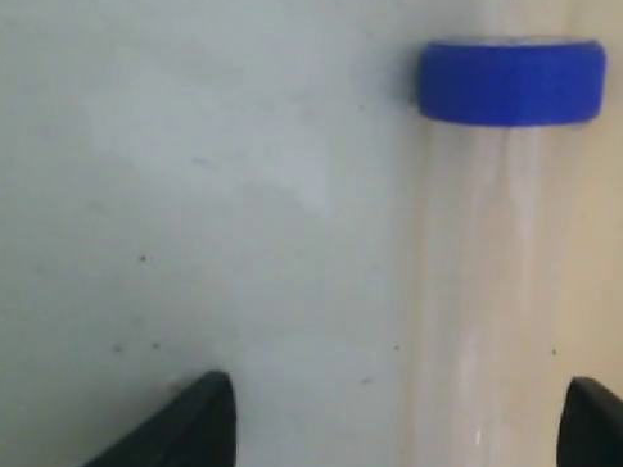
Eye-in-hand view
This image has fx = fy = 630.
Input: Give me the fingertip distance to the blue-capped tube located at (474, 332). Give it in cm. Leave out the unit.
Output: 2.9
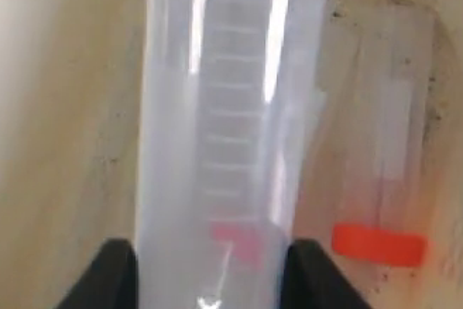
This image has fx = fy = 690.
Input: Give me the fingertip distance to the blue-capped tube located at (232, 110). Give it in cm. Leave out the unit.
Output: 3.4
